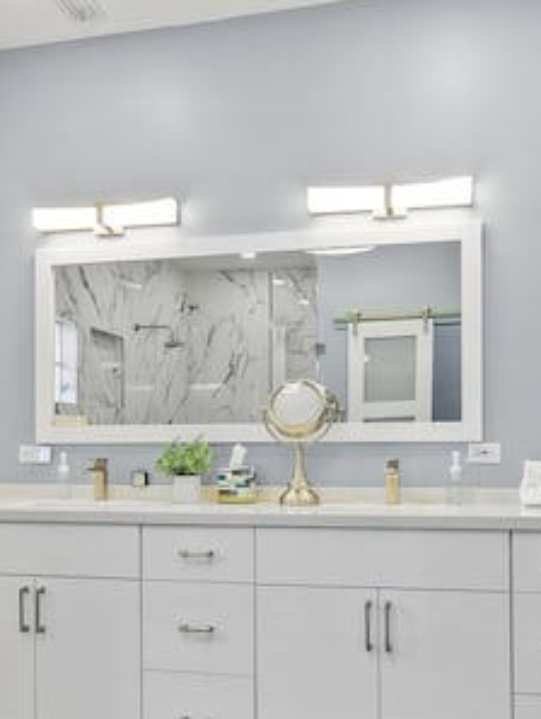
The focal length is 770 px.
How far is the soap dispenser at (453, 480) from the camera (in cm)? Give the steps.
Opposite edges: (457, 449), (453, 504)
Actual span ≈ 19.8 cm
Span in the image = √((457 − 453)² + (504 − 449)²) = 55 px
Distance from the camera = focal length × actual span ÷ span in the image = 770 × 19.8 ÷ 55 = 277.2 cm
